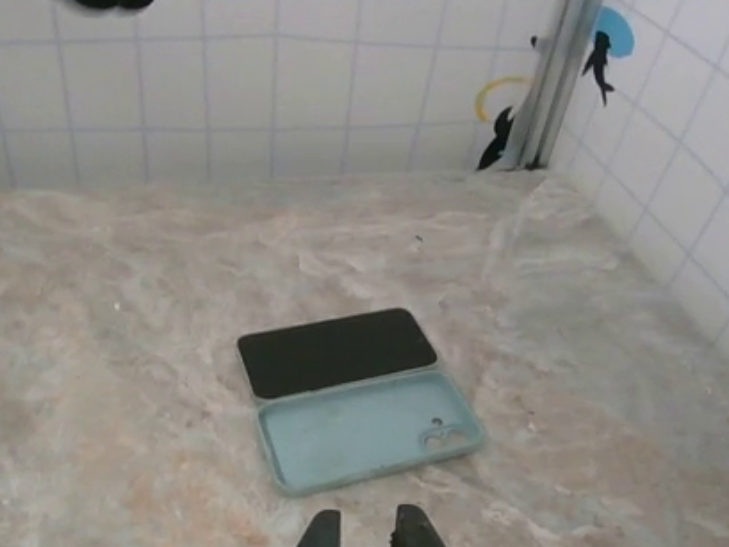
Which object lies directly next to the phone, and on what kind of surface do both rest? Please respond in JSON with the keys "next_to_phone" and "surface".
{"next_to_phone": "light blue phone case", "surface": "marble-patterned countertop"}
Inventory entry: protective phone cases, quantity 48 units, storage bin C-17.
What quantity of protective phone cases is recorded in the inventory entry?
48 units
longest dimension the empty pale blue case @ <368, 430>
~15.6 cm
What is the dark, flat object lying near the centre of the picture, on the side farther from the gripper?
A black smartphone
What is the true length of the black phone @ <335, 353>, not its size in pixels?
~14.2 cm
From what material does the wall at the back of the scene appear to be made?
The wall appears to be covered in white tiles or a tile-patterned panel.
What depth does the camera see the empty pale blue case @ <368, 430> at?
~49.0 cm
